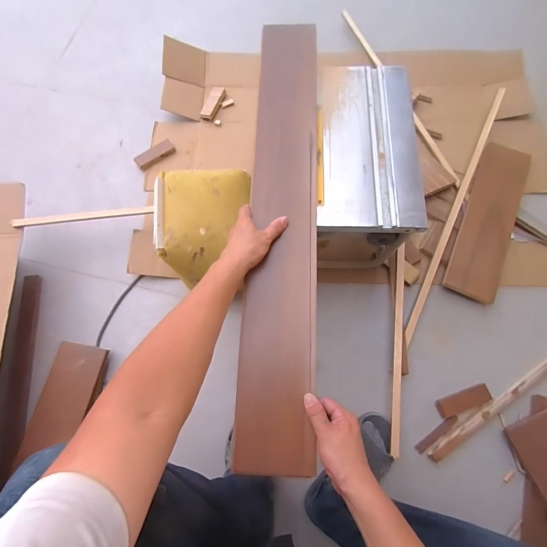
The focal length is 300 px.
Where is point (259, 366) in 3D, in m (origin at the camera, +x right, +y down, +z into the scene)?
(-0.023, 0.153, 0.490)

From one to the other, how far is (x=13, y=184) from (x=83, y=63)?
0.65m

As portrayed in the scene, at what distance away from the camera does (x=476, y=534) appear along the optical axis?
1.423 feet

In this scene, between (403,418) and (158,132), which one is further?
(158,132)

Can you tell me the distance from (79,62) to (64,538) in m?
1.46

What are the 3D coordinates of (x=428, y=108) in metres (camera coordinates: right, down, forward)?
(0.533, -0.568, 1.024)

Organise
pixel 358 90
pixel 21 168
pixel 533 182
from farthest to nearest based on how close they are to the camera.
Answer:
pixel 21 168 > pixel 533 182 > pixel 358 90

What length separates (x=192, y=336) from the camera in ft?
1.20

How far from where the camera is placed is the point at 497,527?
2.138ft

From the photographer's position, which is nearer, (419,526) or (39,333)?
(419,526)

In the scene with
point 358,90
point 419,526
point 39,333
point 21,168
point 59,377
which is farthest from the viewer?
point 21,168

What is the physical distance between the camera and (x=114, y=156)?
1.00m

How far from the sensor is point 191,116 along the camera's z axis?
1005 millimetres

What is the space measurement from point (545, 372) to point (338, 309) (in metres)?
0.52

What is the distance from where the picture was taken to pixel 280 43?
2.166 feet

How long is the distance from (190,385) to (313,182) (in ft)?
1.38

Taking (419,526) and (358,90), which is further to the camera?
(358,90)

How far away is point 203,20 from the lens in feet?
4.09

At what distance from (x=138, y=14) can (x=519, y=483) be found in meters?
1.95

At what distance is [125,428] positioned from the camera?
10.83 inches

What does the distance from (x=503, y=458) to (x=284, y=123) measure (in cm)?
89.7

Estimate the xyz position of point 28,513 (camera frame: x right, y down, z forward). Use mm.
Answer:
(-169, 166, 206)

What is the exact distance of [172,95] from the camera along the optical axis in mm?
1010
